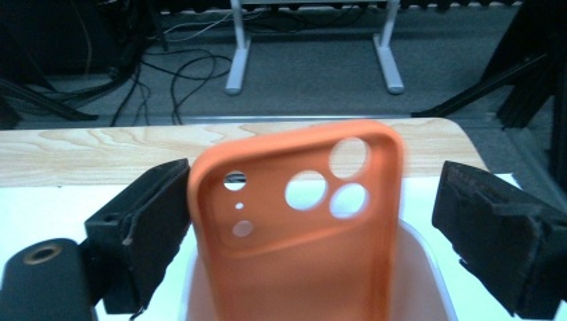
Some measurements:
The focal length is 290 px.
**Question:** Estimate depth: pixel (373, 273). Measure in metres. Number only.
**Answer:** 0.121

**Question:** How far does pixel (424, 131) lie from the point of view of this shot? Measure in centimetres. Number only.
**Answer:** 31.8

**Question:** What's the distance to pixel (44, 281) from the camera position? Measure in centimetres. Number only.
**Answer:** 5.2

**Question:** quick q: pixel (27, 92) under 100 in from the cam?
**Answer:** Yes

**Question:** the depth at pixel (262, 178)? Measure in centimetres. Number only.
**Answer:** 9.0

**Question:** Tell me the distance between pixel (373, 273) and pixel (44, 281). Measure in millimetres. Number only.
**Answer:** 109

